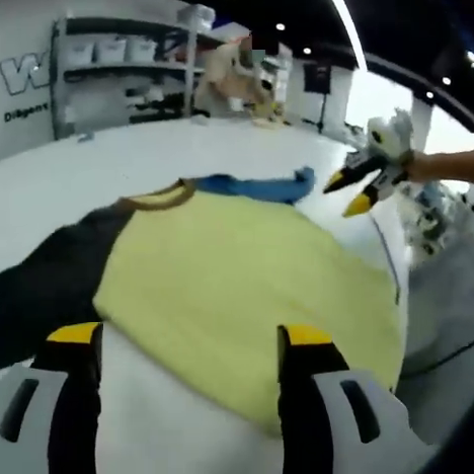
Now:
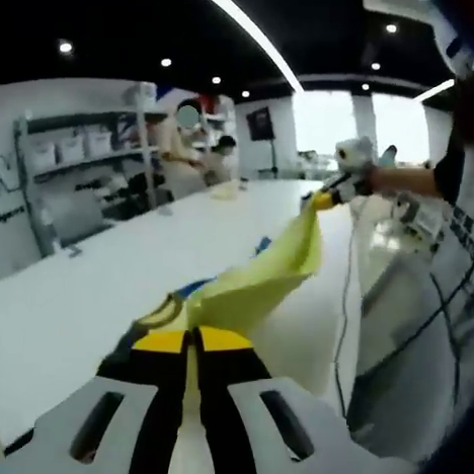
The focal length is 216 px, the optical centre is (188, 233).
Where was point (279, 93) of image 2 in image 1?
[341, 63]
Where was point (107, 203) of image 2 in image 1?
[138, 111]
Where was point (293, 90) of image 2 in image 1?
[356, 65]
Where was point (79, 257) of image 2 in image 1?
[89, 143]
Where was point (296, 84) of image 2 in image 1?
[361, 60]
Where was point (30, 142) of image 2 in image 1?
[67, 40]
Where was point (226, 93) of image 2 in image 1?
[287, 43]
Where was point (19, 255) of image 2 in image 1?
hidden
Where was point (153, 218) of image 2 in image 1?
[184, 124]
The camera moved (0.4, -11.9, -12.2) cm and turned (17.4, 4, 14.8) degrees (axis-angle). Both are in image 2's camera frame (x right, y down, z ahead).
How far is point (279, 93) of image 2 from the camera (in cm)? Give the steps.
Same point in image 1: (341, 63)
Lens distortion: too large to triangulate
Depth by eye ≈ 422.0 cm
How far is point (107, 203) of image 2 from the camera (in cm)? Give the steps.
Same point in image 1: (138, 111)
Lens distortion: too large to triangulate
Depth by eye ≈ 229.4 cm
